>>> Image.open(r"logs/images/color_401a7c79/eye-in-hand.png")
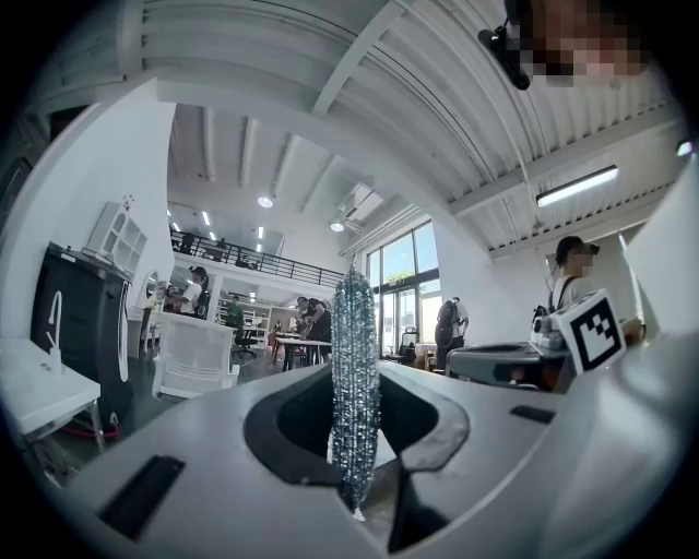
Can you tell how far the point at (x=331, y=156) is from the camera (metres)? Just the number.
3.94
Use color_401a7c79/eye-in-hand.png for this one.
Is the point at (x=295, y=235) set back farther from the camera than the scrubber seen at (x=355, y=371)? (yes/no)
yes
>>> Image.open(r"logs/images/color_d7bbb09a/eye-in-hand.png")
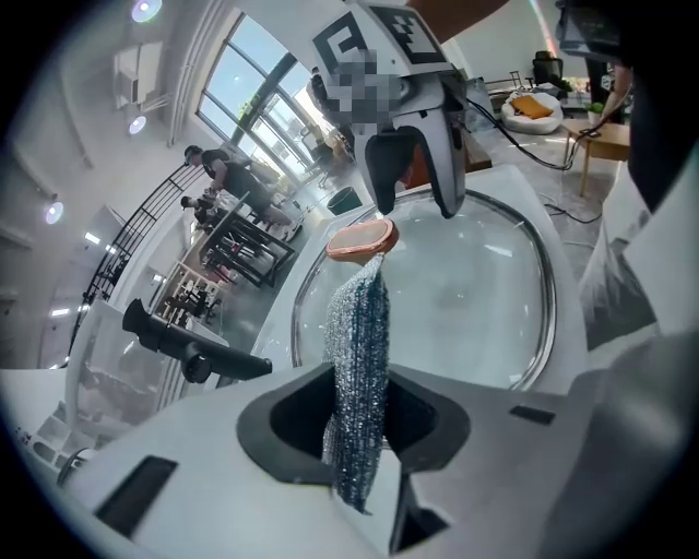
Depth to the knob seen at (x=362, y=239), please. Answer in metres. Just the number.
0.12
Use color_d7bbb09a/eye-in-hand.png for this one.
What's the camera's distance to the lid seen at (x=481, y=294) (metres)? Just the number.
0.11
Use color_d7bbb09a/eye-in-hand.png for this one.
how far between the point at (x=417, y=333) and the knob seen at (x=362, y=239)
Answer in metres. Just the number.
0.09
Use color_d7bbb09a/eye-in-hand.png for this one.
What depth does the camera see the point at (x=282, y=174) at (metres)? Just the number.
3.72
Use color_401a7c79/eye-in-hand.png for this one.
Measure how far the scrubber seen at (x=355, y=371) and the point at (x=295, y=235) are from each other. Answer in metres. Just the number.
6.72
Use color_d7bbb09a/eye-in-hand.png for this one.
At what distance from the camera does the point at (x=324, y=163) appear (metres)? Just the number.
2.80
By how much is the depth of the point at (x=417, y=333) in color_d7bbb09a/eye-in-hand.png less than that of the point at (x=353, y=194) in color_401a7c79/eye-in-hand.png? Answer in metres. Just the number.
4.65
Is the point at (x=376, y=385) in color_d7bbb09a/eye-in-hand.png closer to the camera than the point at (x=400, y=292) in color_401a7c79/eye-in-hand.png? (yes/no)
yes
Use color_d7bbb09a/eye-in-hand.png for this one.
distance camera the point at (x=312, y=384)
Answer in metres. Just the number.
0.07
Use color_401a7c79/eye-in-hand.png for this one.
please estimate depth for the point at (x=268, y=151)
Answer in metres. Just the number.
3.72
